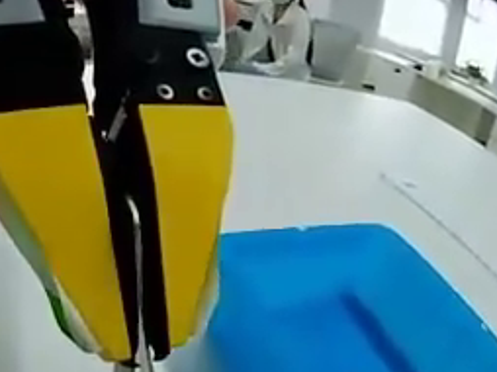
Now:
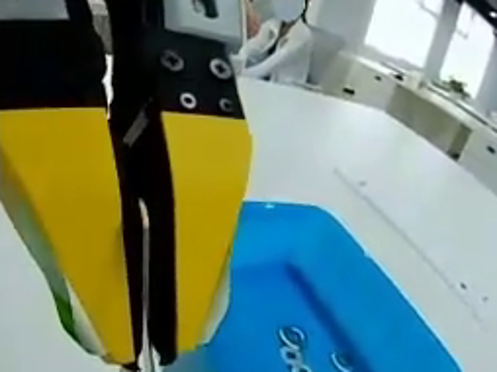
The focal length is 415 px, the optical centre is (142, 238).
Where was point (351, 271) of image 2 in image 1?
[428, 302]
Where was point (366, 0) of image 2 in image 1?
out of view
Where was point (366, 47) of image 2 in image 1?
[382, 40]
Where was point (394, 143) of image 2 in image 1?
[430, 136]
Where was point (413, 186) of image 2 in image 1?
[460, 182]
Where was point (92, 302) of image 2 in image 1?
moved
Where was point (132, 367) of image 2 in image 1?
on the gripper
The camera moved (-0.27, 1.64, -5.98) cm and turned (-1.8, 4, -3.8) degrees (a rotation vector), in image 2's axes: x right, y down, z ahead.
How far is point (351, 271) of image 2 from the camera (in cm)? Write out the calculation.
In image 1: (428, 302)
Lens distortion: too large to triangulate
Depth ≈ 25.5 cm
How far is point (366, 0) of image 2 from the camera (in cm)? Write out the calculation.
In image 1: out of view, so can't triangulate
Depth ≈ 354.6 cm
